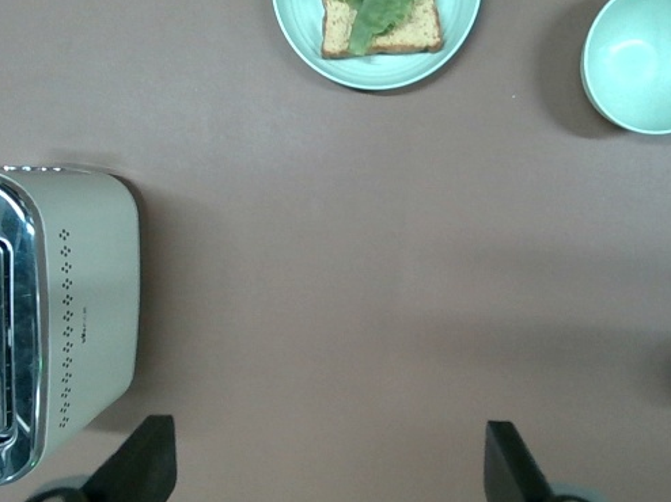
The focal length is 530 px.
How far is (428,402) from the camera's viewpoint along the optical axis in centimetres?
56.6

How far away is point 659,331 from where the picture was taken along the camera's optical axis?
0.533 meters

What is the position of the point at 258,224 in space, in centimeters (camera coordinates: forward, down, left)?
(55.7, -2.8, 8.0)

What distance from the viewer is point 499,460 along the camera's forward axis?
0.132 m

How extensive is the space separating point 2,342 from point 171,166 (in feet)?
0.747

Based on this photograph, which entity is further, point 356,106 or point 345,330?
point 345,330

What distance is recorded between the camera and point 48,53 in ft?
1.810

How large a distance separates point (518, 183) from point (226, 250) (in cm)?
31.1

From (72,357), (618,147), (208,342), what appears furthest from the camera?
(208,342)

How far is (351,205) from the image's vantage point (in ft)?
1.786

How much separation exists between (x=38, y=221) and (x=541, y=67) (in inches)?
18.36

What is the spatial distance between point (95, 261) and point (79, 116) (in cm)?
17.8

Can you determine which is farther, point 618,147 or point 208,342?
point 208,342

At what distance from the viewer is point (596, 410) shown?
1.806 ft

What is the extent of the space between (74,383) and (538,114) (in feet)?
1.632

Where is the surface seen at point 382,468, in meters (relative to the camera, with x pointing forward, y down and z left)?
(0.583, 0.243, -0.052)

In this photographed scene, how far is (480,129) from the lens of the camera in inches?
20.52

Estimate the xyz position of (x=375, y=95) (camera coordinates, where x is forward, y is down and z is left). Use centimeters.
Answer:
(52.7, -15.6, -4.1)

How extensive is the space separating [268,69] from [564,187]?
32.2cm

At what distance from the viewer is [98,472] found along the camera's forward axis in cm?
12.3

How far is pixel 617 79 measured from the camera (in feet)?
1.606

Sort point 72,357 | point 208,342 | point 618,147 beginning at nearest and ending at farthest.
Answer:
point 72,357, point 618,147, point 208,342
